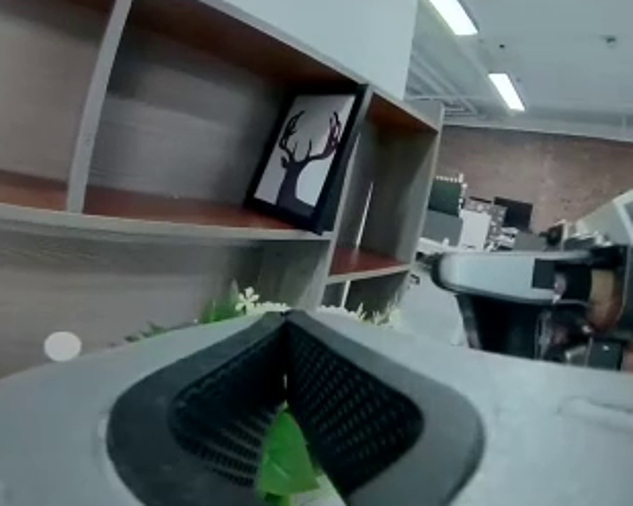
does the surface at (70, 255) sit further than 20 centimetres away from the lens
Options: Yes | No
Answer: Yes
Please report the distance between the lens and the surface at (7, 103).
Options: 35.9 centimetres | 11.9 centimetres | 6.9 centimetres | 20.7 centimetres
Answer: 20.7 centimetres
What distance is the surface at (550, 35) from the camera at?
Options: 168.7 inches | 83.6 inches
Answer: 83.6 inches
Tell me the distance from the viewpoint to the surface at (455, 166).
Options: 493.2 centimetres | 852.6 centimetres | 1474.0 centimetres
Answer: 493.2 centimetres
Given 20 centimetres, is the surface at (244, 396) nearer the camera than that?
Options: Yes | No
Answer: Yes
